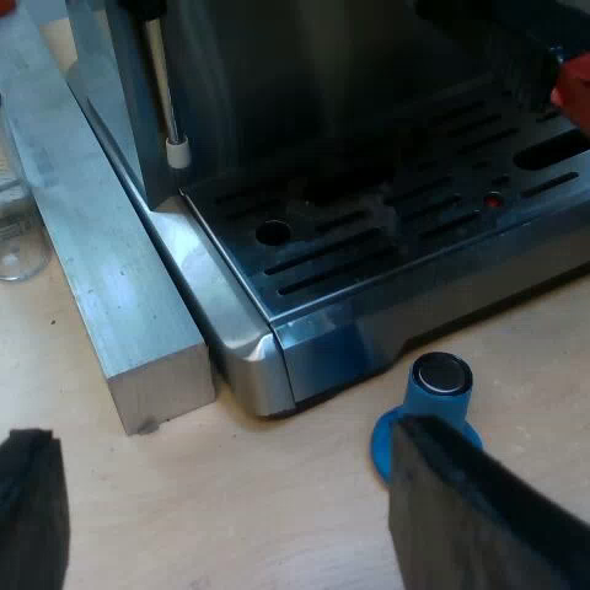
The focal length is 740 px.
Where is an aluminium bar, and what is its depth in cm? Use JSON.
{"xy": [92, 234], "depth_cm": 41.5}
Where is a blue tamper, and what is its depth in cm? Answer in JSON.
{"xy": [433, 406], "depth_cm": 30.8}
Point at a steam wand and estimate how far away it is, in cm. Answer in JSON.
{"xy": [169, 111], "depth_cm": 38.3}
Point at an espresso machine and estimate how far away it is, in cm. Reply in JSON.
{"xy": [357, 160], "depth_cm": 42.4}
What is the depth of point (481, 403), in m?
0.375
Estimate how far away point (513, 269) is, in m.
0.381
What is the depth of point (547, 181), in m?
0.392
